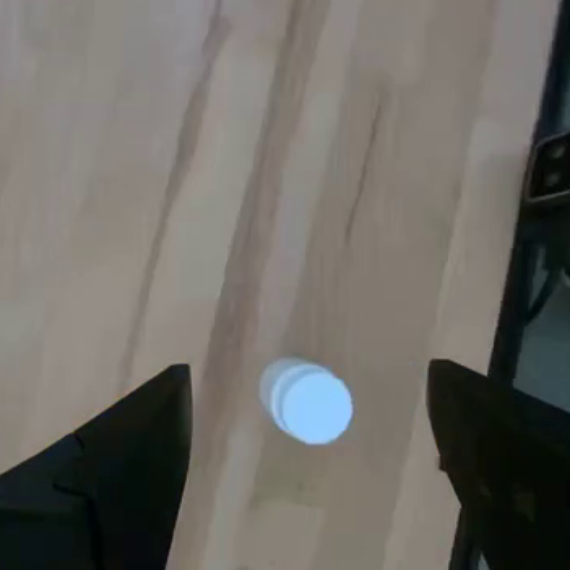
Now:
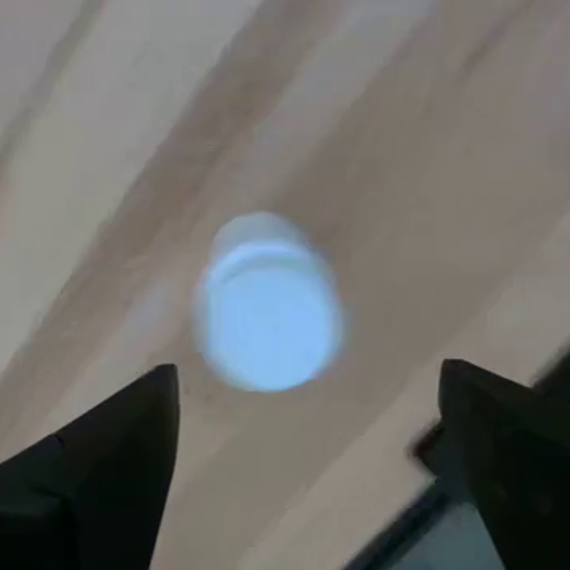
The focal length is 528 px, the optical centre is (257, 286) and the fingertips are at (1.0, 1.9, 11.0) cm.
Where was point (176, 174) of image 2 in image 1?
[222, 361]
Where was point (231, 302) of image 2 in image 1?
[290, 404]
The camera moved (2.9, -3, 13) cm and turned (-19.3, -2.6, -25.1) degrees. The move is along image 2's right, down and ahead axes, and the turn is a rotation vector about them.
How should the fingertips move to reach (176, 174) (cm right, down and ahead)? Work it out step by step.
Match in image 1: (222, 361)
Lens distortion: small
Corrected for the turn = (222, 361) rotated by (19.3, 2.6, 25.1) degrees = (255, 170)
Disparity in x = 255 - 176 = 79 px
Pixels from centre = 255 - 257 = -2 px
Depth = (focal length · move right - pixels from centre · move ahead) / disparity = (528 · 2.9 - (-2) · 13) / 79 = (1531.2 - (-26)) / 79 = 1557.2 / 79 = 19.7 cm
Right of the camera = (x - centre x) · depth / focal length = (176 - 257) · 19.7 / 528 = -3.0 cm
Down from the camera = (y - centre y) · depth / focal length = (174 - 286) · 19.7 / 528 = -4.2 cm
Offset = (right, down, depth) - fingertips = (-3.0, -4.2, 19.7) - (1.0, 1.9, 11.0) = (-4.0, -6.1, 8.7) cm
Is that point where the fingertips would close? no
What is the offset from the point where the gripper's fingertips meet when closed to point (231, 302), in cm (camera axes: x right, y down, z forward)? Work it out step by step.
Match in image 1: (290, 404)
Lens distortion: small
Corrected for the turn = (290, 404) rotated by (19.3, 2.6, 25.1) degrees = (299, 238)
Disparity in x = 299 - 231 = 68 px
Pixels from centre = 299 - 257 = 42 px
Depth = (focal length · move right - pixels from centre · move ahead) / disparity = (528 · 2.9 - 42 · 13) / 68 = (1531.2 - 546) / 68 = 985.2 / 68 = 14.5 cm
Right of the camera = (x - centre x) · depth / focal length = (231 - 257) · 14.5 / 528 = -0.7 cm
Down from the camera = (y - centre y) · depth / focal length = (302 - 286) · 14.5 / 528 = 0.4 cm
Offset = (right, down, depth) - fingertips = (-0.7, 0.4, 14.5) - (1.0, 1.9, 11.0) = (-1.7, -1.5, 3.5) cm
Is that point where the fingertips would close? no
